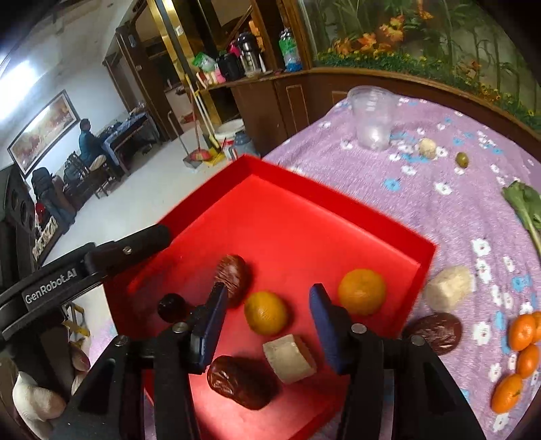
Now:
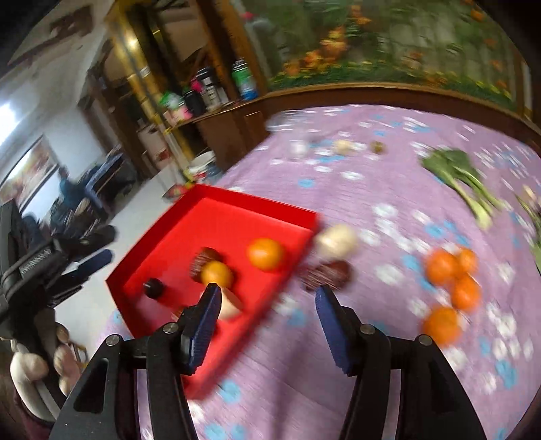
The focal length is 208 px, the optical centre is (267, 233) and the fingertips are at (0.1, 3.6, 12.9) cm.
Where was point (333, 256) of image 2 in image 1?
[443, 307]
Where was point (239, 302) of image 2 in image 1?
[310, 355]
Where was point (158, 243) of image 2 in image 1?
[188, 225]
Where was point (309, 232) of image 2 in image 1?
[417, 265]
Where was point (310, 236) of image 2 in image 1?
[416, 271]
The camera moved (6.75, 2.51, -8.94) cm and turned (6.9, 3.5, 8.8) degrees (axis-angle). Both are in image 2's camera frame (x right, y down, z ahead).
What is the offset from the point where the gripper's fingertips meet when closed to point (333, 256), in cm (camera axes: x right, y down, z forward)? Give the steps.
In image 1: (443, 307)
Lens distortion: too large to triangulate
Depth ≈ 19.4 cm
Right of the camera ≈ 6.4 cm
Down from the camera ≈ 2.2 cm
Offset = (right, down, depth) − fingertips = (6.4, 2.2, 19.4) − (0.1, 3.6, 12.9) = (6.3, -1.4, 6.5) cm
Would the fingertips close on that exact spot? no
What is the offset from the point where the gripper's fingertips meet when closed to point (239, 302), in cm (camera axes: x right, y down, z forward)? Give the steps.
In image 1: (310, 355)
Lens distortion: too large to triangulate
Depth ≈ 20.6 cm
Right of the camera ≈ -2.8 cm
Down from the camera ≈ 7.1 cm
Offset = (right, down, depth) − fingertips = (-2.8, 7.1, 20.6) − (0.1, 3.6, 12.9) = (-2.9, 3.5, 7.7) cm
Would the fingertips close on that exact spot? no
